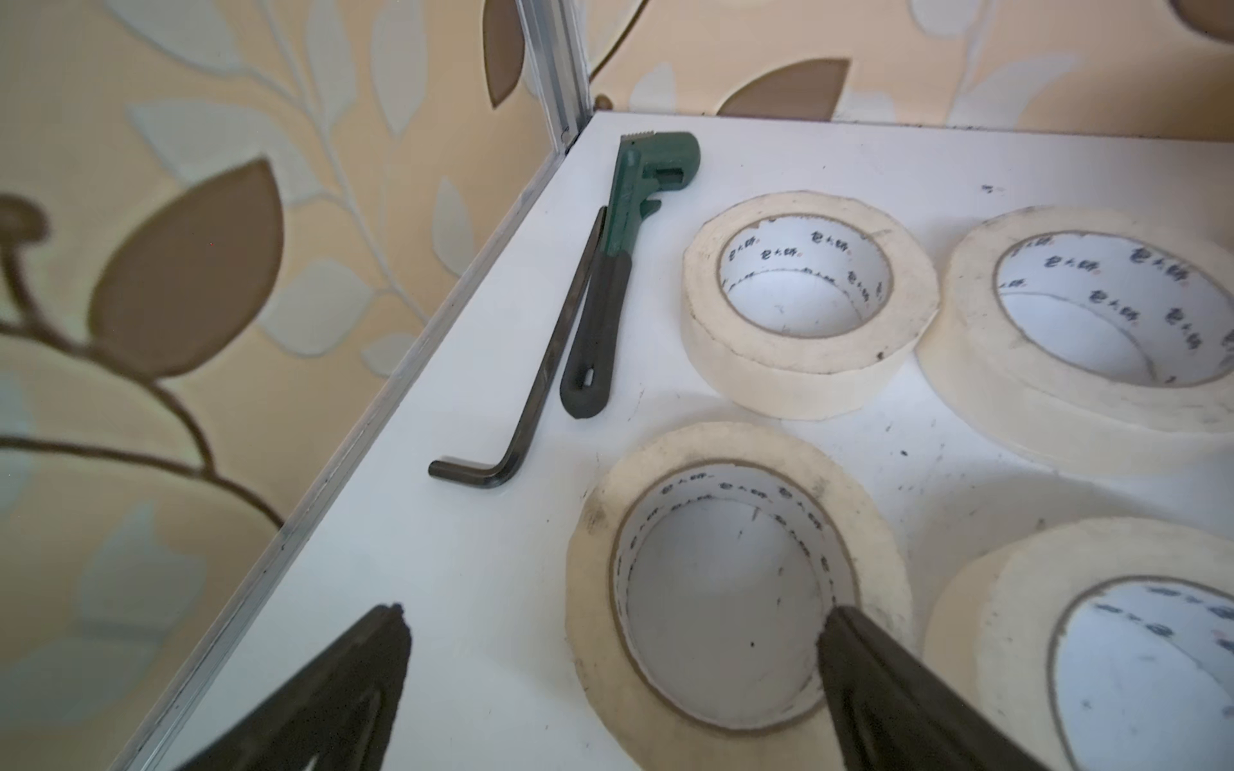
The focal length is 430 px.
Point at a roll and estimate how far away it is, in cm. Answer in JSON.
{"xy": [734, 444], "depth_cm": 16.9}
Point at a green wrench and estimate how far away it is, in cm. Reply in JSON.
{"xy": [641, 193], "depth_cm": 29.0}
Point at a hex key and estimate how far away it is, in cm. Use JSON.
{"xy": [534, 400], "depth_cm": 23.4}
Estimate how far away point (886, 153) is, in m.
0.30
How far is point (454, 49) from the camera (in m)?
0.30
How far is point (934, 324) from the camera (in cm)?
19.8
